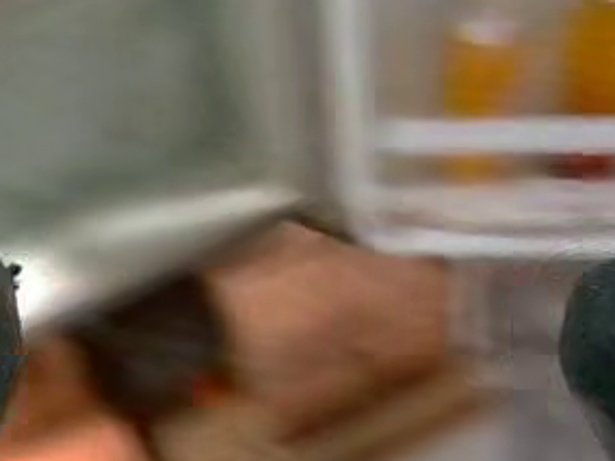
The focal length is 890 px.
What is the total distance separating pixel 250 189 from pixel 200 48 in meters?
0.144

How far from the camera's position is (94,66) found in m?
0.790

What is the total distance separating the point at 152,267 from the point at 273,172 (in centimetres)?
15.3

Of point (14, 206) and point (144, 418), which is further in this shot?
point (144, 418)

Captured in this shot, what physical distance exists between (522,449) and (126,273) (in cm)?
44.3

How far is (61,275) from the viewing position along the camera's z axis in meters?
0.812

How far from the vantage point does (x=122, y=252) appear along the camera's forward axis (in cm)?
82.6

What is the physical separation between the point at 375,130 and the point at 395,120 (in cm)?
1.6

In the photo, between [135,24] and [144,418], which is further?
[144,418]

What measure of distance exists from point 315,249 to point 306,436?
0.627 ft

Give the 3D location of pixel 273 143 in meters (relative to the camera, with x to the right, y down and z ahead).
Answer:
(-0.035, -0.082, 0.853)

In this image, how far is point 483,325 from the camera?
103.0 cm

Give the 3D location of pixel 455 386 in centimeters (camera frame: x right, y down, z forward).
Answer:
(15.0, 16.2, 91.5)

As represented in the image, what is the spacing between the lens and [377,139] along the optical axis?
2.196 ft

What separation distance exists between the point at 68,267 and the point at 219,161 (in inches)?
7.41

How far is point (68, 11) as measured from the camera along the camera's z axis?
759 mm

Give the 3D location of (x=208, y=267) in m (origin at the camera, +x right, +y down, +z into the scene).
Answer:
(-0.100, 0.038, 0.872)

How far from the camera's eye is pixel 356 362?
869 millimetres

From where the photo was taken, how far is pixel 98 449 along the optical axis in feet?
2.869

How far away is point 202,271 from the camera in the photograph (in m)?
0.870
